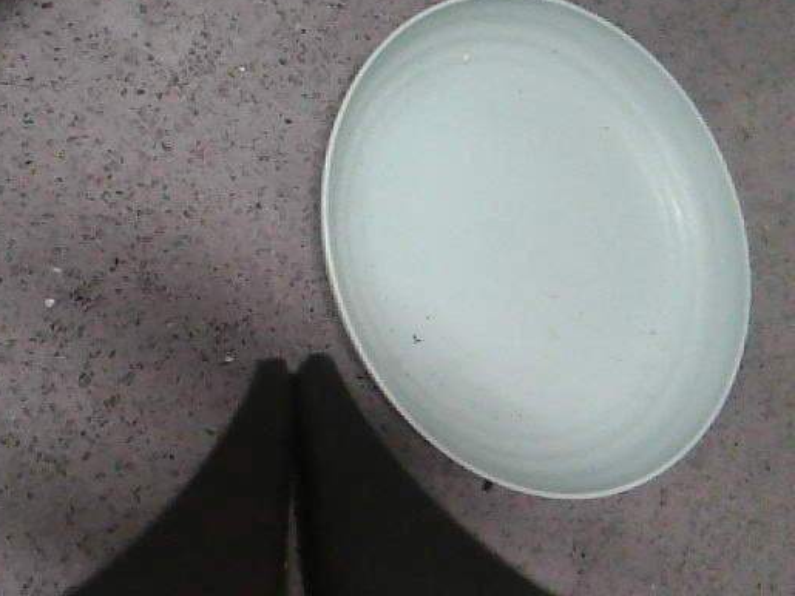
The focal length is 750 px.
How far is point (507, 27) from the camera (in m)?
0.329
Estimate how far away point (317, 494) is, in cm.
8.0
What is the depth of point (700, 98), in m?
0.385
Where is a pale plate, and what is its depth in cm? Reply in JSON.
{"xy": [533, 224], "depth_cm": 32.3}
